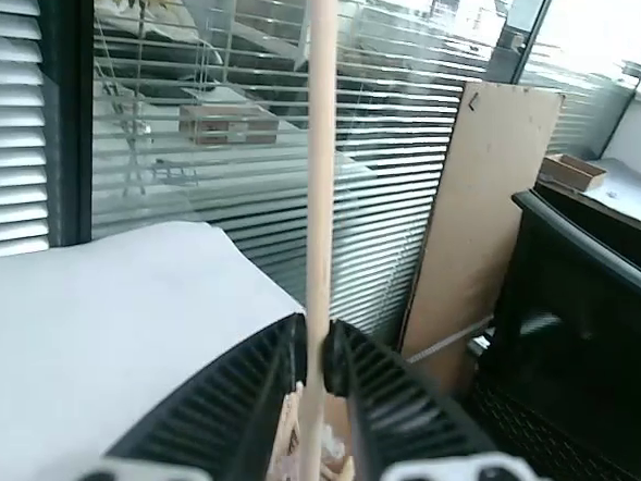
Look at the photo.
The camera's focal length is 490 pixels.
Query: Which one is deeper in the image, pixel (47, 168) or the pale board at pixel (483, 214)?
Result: The pale board at pixel (483, 214).
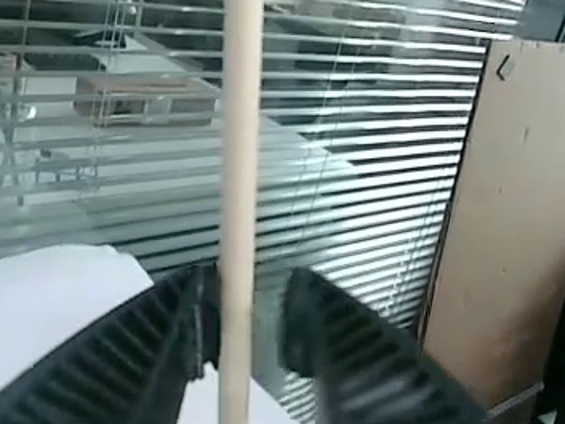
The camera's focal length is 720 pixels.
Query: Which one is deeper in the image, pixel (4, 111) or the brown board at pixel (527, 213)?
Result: The brown board at pixel (527, 213).
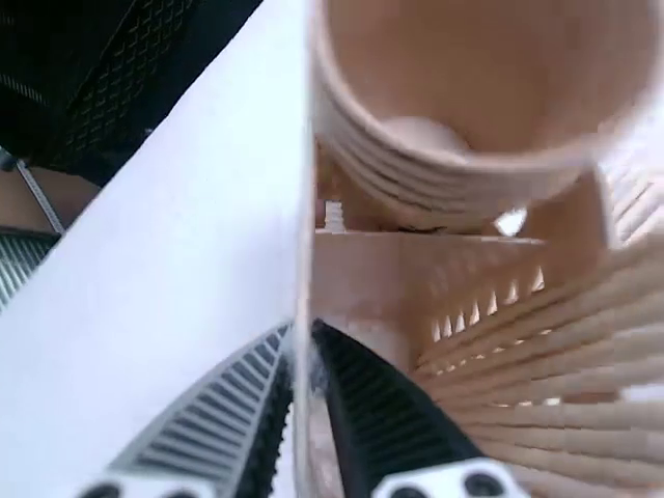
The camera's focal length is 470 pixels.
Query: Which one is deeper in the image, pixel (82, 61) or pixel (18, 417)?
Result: Pixel (82, 61).
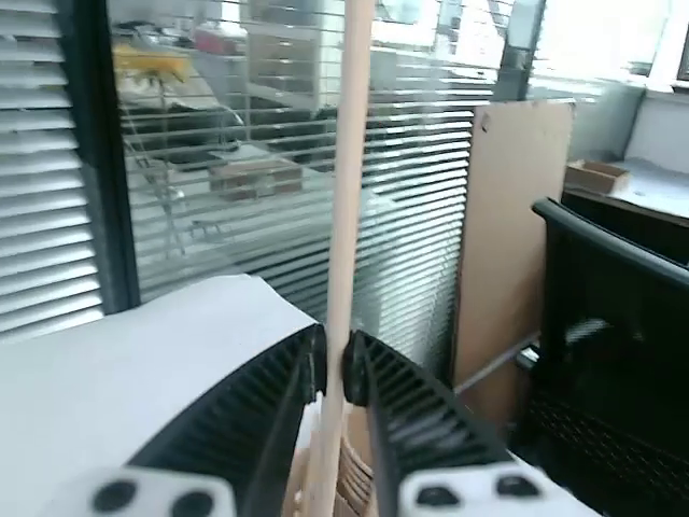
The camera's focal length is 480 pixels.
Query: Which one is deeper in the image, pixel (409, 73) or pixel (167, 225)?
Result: Pixel (409, 73).
